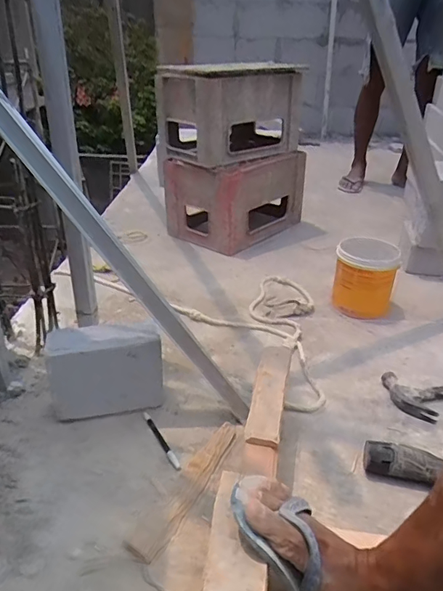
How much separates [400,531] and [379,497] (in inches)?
10.04

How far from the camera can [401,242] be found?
5.137 ft

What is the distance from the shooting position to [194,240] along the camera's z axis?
167.0cm

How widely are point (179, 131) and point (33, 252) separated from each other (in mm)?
889

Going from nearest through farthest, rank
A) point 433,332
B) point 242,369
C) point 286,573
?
point 286,573 → point 242,369 → point 433,332

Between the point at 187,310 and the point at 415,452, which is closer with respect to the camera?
the point at 415,452

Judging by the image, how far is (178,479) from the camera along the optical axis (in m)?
0.741

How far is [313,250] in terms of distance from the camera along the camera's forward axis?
1.574m

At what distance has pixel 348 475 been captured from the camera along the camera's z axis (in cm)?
76.8

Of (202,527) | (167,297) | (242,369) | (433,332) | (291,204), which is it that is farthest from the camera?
(291,204)

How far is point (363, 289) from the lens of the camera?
1.164 meters

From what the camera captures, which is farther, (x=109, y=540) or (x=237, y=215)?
(x=237, y=215)

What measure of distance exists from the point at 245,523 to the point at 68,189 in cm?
51.5

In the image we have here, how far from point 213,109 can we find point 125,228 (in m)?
0.655

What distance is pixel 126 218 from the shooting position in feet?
6.361

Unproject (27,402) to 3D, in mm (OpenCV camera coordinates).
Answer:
(-378, 209, 909)

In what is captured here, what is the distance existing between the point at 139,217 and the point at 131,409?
124.8 centimetres

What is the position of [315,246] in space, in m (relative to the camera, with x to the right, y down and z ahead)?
(0.324, -0.169, 1.603)

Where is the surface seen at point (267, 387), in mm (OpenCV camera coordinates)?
(75, 149, 753)

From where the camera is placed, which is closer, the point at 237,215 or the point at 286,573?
the point at 286,573

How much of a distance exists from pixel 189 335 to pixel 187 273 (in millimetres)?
731

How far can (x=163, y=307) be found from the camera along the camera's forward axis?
0.775 m

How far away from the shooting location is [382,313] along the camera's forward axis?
1.198 meters
